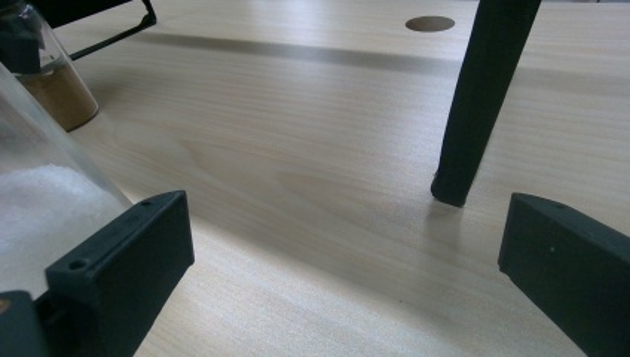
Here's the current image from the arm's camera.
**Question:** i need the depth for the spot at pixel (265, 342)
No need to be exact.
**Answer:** Relative to the camera, the spot at pixel (265, 342) sits at a depth of 10 cm.

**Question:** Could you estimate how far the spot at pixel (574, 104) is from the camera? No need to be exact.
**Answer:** The spot at pixel (574, 104) lies at roughly 17 cm from the camera.

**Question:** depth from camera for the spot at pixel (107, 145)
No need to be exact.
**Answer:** The distance between the lens and the spot at pixel (107, 145) is 20 cm.

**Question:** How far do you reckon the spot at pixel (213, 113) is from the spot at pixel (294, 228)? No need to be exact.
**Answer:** Straight-line distance, the spot at pixel (213, 113) to the spot at pixel (294, 228): 12 cm.

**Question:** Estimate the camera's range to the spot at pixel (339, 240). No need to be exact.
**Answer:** The spot at pixel (339, 240) sits 13 cm from the camera.

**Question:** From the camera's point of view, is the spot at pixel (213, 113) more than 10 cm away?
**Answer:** Yes

